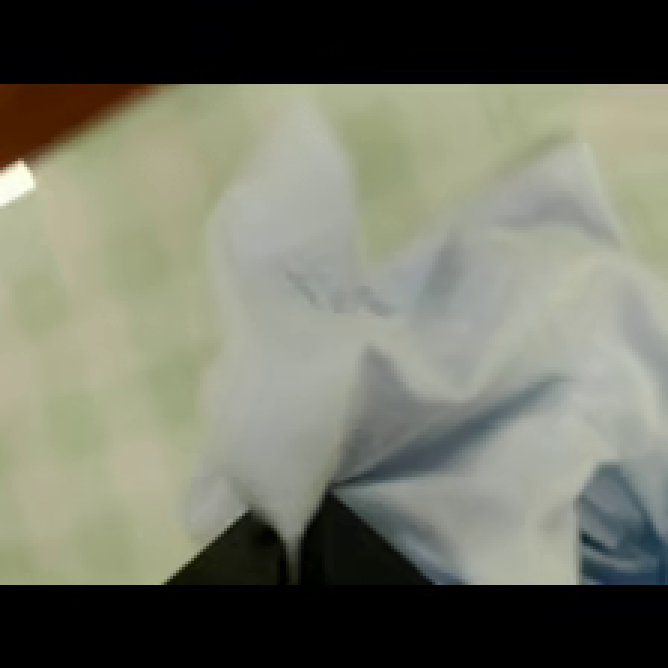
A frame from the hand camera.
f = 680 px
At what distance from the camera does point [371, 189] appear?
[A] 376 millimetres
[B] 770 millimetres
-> [A]
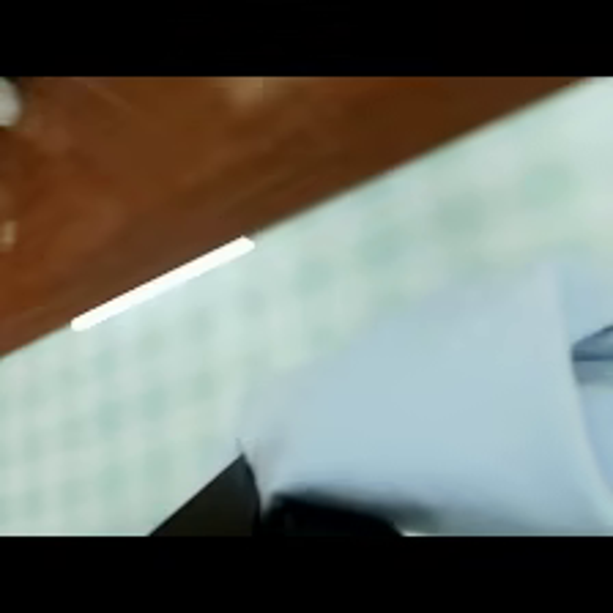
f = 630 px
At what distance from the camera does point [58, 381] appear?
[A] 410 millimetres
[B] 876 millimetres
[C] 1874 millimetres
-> [B]
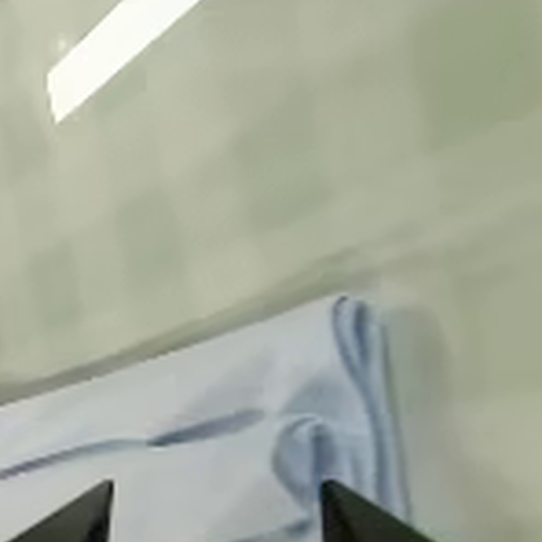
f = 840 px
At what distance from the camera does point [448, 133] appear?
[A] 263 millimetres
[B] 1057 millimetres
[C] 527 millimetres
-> [A]
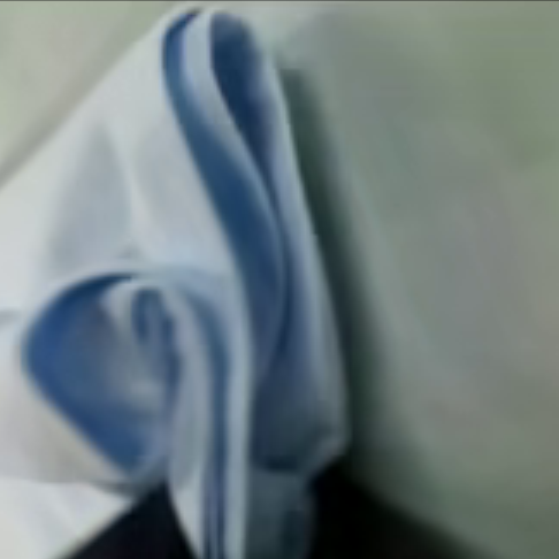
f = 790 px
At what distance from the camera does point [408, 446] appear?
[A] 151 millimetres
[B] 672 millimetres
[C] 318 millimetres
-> [A]
